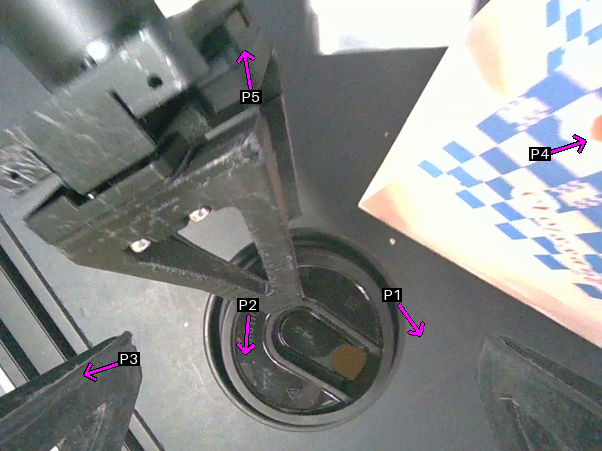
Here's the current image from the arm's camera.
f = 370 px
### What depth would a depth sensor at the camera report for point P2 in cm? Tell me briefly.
The z-distance from the camera to point P2 is 15.1cm.

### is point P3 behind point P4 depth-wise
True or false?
false

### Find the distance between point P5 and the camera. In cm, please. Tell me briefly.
The camera's distance to point P5 comes out to 10.5cm.

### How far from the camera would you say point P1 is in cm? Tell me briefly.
The distance between the lens and point P1 is 27.4cm.

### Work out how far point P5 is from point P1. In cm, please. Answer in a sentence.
The direct distance between point P5 and point P1 works out to 23.9cm.

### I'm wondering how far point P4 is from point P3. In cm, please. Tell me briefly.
The distance from point P3 to point P4 is 13.7cm.

